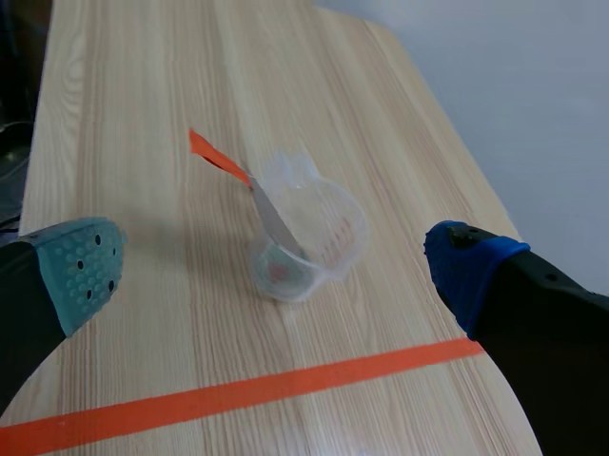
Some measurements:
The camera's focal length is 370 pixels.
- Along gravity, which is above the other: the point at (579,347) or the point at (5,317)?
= point at (579,347)
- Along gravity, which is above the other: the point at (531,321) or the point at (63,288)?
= point at (531,321)
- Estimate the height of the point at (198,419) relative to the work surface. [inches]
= 0.0
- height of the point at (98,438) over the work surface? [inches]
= 0.0
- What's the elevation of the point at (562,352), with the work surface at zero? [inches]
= 10.3
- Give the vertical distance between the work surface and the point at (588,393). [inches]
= 10.3
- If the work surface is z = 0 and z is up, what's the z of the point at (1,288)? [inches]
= 8.9
